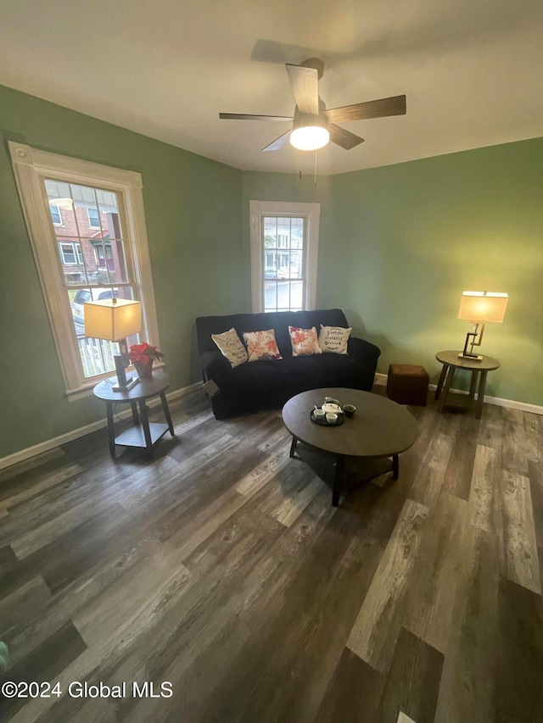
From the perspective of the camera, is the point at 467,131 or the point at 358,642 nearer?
the point at 358,642

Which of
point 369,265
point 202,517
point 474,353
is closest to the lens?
point 202,517

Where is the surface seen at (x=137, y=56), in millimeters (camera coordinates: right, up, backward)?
(-772, 1765, -1639)

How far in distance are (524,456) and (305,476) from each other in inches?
73.2

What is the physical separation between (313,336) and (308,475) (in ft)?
5.91

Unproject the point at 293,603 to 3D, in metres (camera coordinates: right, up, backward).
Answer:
(0.11, -1.16, -1.35)

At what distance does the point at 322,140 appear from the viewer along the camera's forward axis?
1804 mm

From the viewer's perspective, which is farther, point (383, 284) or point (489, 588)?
point (383, 284)

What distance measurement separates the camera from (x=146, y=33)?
1.48 metres

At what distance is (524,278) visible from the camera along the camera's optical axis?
2850 mm

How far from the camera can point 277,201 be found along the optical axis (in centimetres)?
372

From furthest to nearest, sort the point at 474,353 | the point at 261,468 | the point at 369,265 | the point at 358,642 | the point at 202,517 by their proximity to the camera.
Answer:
the point at 369,265 → the point at 474,353 → the point at 261,468 → the point at 202,517 → the point at 358,642

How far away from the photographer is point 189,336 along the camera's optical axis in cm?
348

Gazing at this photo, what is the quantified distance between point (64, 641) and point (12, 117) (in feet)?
10.2

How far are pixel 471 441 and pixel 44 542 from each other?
328 centimetres

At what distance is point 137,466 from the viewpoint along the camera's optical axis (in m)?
2.28

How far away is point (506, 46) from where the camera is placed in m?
1.55

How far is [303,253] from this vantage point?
4.03 metres

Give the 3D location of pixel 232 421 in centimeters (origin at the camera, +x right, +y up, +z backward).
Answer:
(-40, -62, -292)

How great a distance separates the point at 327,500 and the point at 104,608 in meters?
1.34

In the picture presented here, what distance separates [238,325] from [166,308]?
85cm

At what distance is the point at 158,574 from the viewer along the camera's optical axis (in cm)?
148
